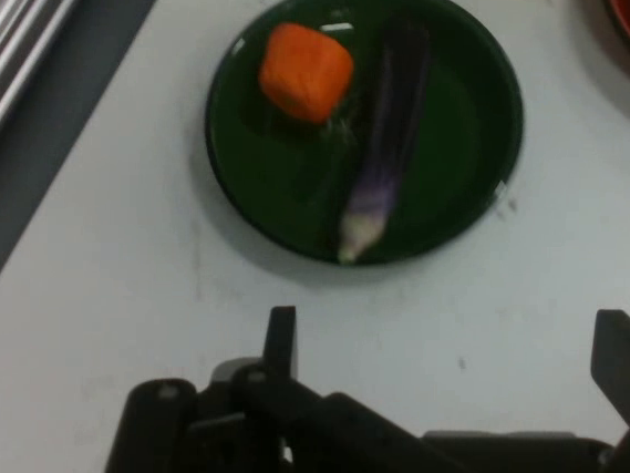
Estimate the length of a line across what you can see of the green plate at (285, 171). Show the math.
Real span ≈ 21.6 cm
Opposite edges: (206, 121), (522, 121)
Span in the image = 522 − 206 = 316 px
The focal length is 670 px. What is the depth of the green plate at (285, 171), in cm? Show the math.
Distance = focal length × real span ÷ span in the image = 670 × 21.6 ÷ 316 = 45.8 cm
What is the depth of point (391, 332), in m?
0.44
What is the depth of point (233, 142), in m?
0.47
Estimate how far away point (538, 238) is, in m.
0.46
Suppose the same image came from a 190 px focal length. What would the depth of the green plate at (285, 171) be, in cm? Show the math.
Distance = focal length × real span ÷ span in the image = 190 × 21.6 ÷ 316 = 13.0 cm
